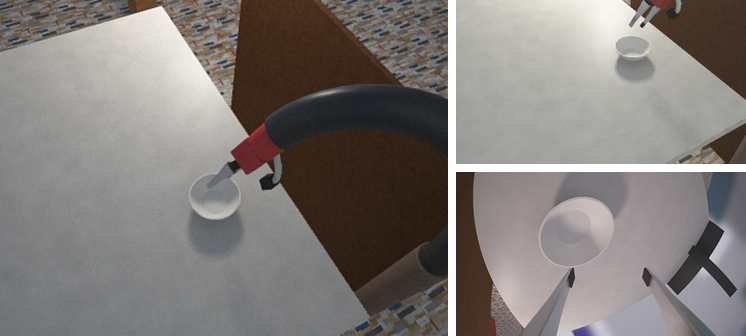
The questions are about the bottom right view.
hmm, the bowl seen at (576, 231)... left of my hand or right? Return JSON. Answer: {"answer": "left"}
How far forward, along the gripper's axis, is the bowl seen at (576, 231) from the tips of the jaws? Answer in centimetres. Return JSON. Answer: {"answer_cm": 10.4}
